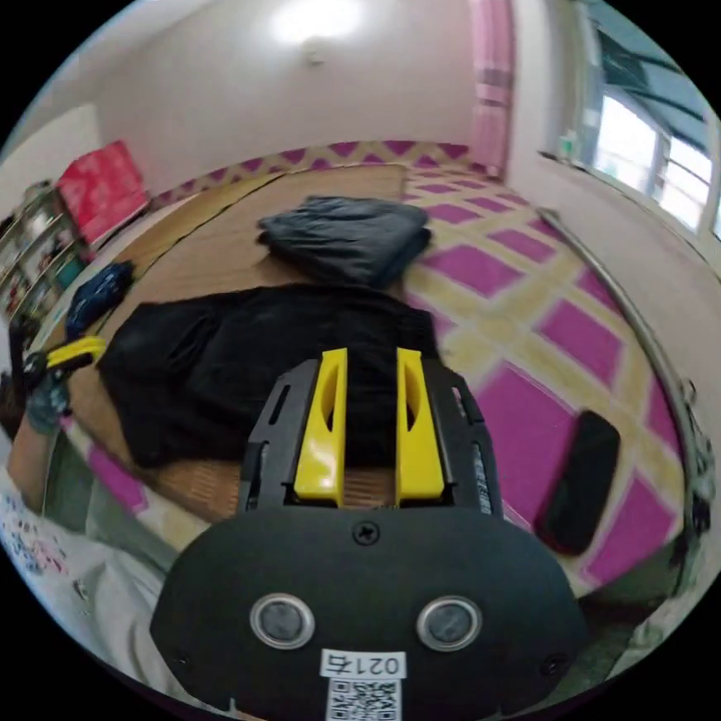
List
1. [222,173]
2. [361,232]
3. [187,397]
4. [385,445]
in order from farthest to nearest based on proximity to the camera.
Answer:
[222,173], [361,232], [187,397], [385,445]

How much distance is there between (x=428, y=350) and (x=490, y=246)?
447 millimetres

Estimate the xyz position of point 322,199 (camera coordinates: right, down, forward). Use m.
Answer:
(-0.110, -0.439, 0.553)

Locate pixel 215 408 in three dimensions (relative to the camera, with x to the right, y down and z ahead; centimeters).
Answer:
(-20.2, 6.7, 28.9)

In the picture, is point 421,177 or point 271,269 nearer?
point 271,269

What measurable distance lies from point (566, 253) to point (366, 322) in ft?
2.378

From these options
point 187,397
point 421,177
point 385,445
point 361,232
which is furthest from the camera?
point 421,177

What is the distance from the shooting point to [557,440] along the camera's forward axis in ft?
0.783

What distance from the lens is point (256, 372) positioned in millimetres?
322

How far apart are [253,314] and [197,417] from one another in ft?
0.662

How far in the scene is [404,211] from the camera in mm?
478

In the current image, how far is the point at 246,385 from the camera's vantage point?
30.9 cm

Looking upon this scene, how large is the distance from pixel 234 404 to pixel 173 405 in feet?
0.399

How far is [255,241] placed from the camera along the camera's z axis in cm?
63.5

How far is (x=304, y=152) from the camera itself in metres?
1.379

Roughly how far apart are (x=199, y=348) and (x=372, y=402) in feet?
1.055

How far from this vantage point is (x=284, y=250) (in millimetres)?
470

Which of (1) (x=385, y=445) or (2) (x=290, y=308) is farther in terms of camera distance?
(2) (x=290, y=308)

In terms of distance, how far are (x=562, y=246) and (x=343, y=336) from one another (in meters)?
0.805

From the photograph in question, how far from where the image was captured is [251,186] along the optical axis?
1256 mm

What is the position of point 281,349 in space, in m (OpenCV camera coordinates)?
(-0.118, -0.015, 0.341)

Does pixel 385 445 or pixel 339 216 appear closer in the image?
pixel 385 445

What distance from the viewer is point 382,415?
25.8 cm
